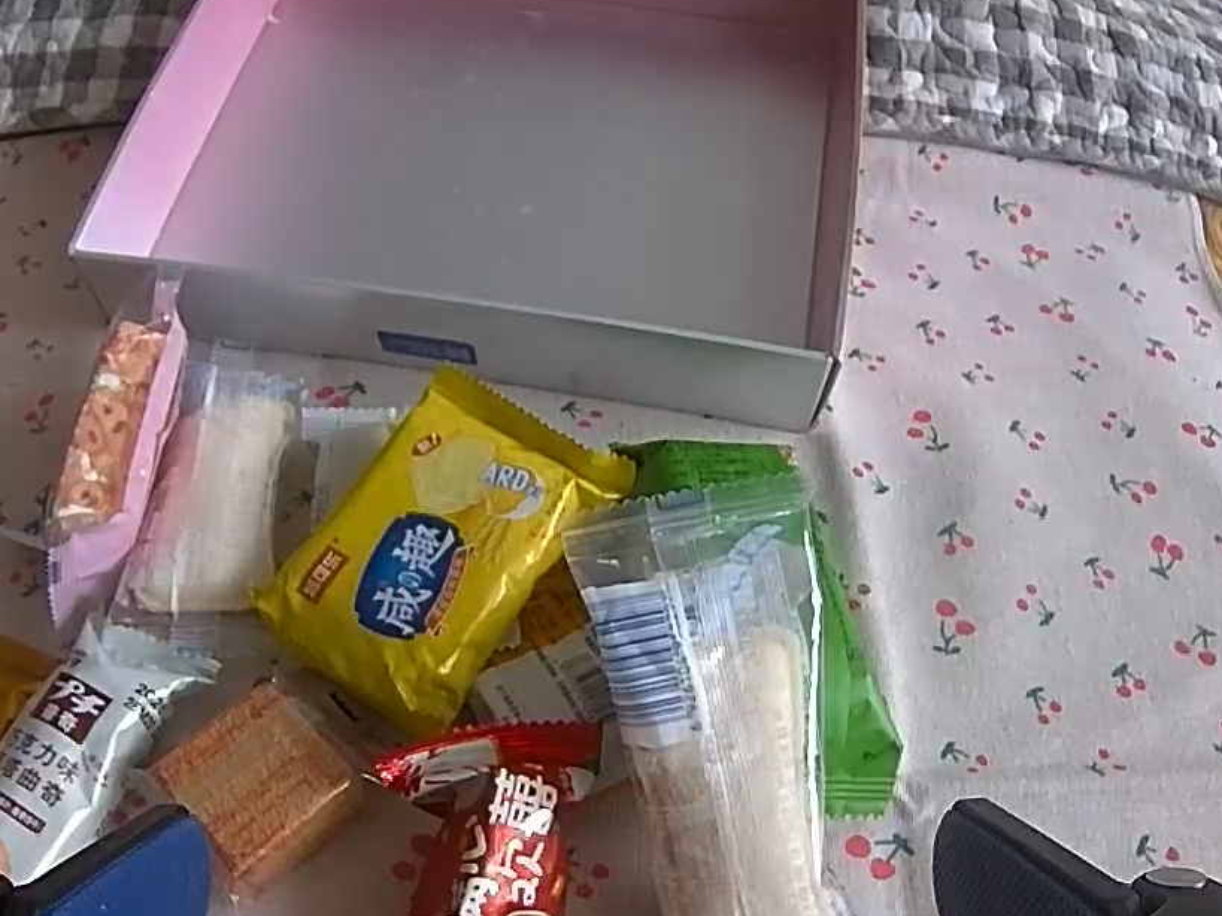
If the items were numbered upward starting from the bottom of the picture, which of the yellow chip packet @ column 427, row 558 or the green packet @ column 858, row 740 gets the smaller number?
the green packet
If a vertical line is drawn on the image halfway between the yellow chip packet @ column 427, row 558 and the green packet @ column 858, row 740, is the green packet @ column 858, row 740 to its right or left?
right
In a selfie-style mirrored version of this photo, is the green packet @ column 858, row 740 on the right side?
no
